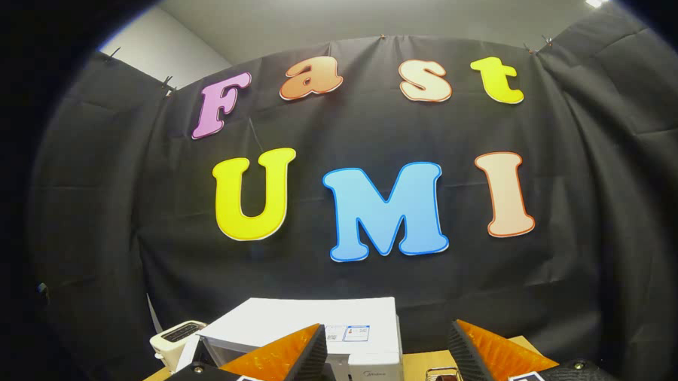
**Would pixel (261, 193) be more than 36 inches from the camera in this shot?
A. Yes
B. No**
B

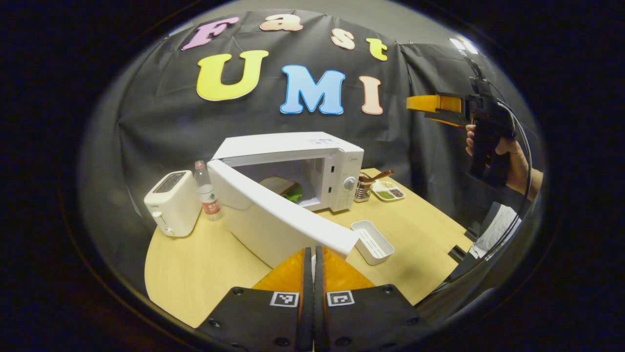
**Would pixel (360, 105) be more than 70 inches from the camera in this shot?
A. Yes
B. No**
B

